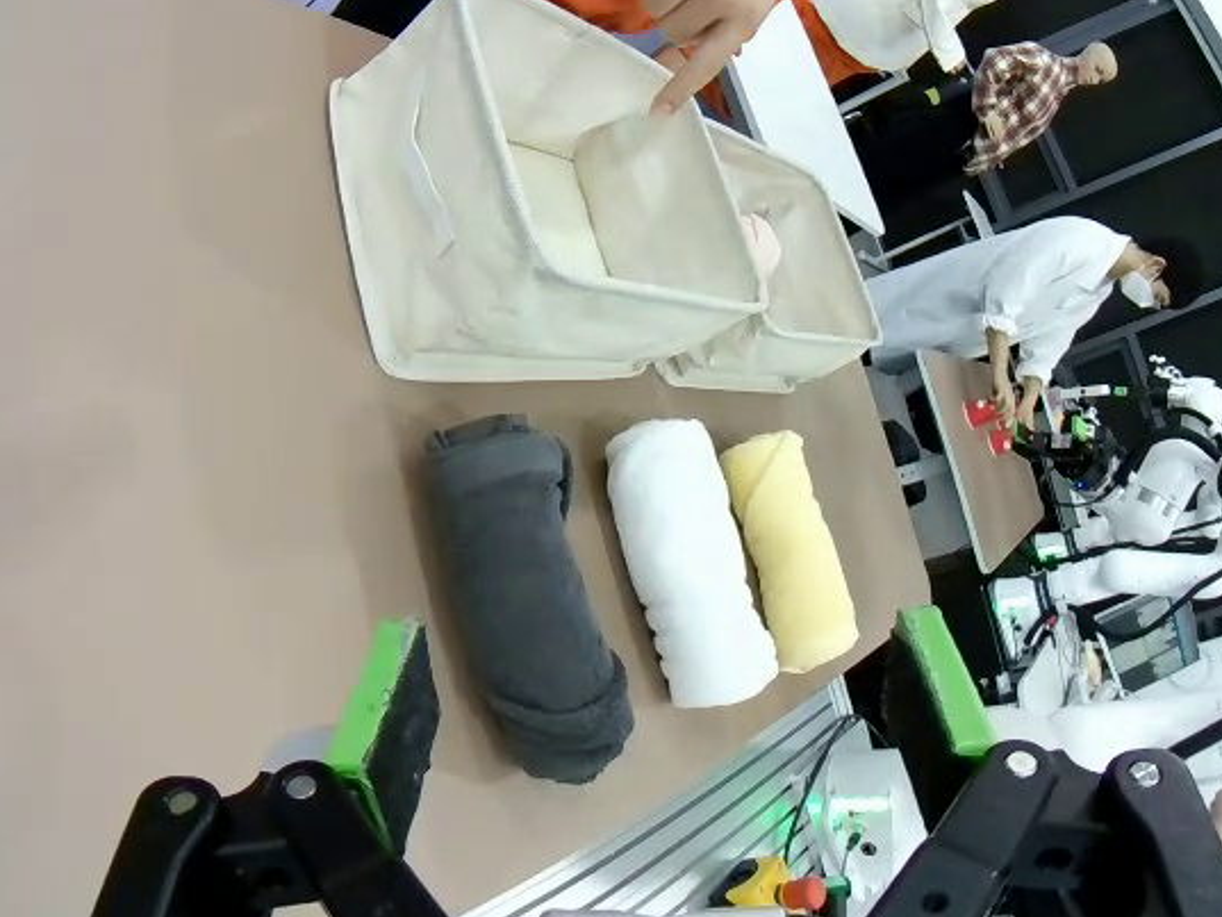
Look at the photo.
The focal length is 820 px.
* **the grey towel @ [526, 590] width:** 0.078 meters.
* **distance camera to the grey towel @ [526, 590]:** 0.427 meters.
